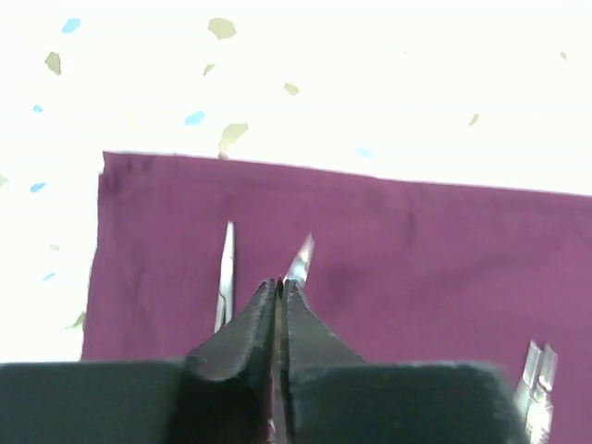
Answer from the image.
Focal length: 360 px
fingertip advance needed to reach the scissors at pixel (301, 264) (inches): 1.8
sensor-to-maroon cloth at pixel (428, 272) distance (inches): 8.2
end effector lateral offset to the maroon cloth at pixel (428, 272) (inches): 3.2 to the right
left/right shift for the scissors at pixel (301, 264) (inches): 0.3 to the right
